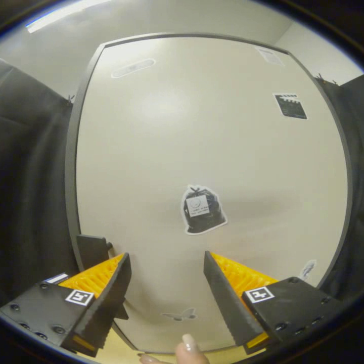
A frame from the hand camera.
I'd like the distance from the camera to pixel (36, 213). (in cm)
Roughly 47.2 cm from the viewpoint.
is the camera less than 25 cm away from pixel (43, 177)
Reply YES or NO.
NO
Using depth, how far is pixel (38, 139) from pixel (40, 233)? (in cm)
They're about 47.6 cm apart.
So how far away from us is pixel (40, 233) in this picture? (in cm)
Around 46.6 cm.
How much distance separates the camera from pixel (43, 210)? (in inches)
I'd estimate 19.5 in.
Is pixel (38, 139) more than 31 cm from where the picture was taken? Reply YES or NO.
YES
